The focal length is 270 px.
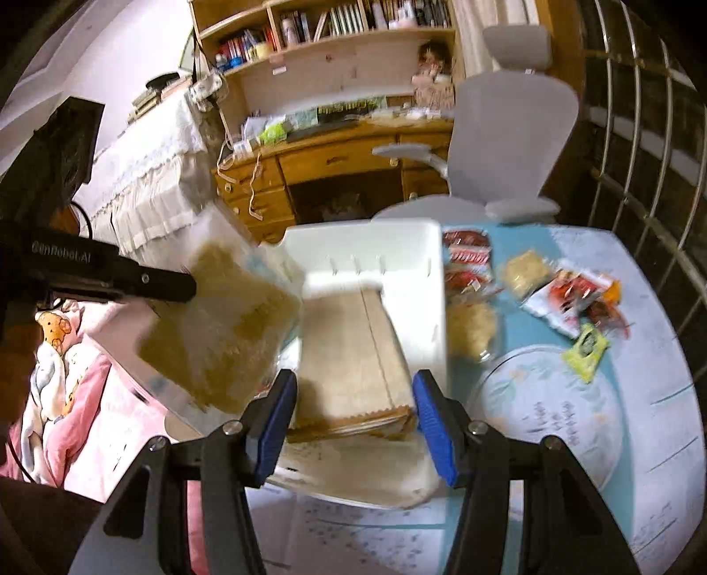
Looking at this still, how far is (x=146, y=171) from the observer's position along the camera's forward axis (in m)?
0.995

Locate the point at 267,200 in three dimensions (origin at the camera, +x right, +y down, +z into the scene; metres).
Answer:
(-0.399, -0.475, 1.132)

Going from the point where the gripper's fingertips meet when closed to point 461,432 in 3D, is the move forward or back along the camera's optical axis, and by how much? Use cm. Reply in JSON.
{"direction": "back", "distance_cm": 5.4}

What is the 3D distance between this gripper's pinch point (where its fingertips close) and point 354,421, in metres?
0.023

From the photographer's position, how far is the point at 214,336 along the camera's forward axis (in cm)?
16.3

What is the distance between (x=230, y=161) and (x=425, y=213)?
0.891 m

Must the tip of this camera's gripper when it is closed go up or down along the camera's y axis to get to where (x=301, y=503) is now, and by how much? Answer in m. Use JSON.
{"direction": "down", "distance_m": 0.158}

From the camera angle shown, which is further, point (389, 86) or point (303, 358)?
point (389, 86)

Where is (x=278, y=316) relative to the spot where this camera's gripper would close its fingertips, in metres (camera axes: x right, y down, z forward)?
(-0.056, -0.028, 0.060)

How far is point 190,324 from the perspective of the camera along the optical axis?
0.154 meters

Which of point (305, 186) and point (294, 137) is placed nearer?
point (294, 137)

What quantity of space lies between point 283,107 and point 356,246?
4.650ft

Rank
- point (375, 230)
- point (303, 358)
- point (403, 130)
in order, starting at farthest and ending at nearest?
point (403, 130), point (375, 230), point (303, 358)

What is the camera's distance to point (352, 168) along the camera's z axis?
100.6 centimetres

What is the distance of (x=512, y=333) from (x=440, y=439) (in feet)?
0.893

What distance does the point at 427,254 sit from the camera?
1.174ft

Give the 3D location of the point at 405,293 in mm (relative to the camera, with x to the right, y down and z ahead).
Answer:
(70, -15, 370)

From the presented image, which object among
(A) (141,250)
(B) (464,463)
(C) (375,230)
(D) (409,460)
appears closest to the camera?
(B) (464,463)

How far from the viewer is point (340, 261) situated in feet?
1.331

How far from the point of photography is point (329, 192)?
1539 millimetres

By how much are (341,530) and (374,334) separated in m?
0.194

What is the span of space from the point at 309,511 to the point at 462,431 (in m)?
0.216

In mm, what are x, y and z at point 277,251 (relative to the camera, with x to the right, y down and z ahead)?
(-119, -82, 401)

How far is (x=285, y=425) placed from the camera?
0.332 feet

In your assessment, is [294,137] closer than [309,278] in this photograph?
No

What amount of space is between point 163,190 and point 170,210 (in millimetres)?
114

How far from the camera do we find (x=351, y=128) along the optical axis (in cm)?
96.9
